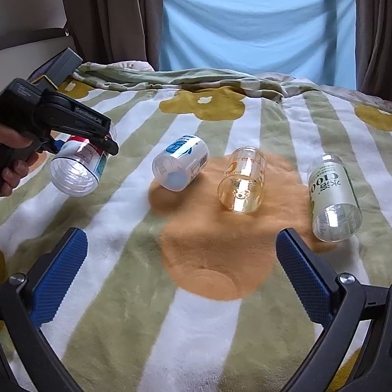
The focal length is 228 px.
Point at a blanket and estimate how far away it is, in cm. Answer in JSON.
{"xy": [216, 269], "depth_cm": 21.8}
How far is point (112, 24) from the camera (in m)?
0.944
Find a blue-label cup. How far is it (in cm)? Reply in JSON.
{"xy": [181, 162], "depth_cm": 30.7}
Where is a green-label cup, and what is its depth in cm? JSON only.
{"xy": [332, 197], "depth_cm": 20.1}
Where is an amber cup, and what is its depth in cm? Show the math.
Location: (242, 184)
Endpoints: (223, 178), (264, 181)
Size in pixels = √((264 - 223)² + (181 - 178)²) = 41 px
True size ≈ 5.6 cm
Depth = focal length · true size / size in pixels = 228 · 5.6 / 41 = 31.1 cm
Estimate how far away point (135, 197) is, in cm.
32.4
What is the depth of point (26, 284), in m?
0.062
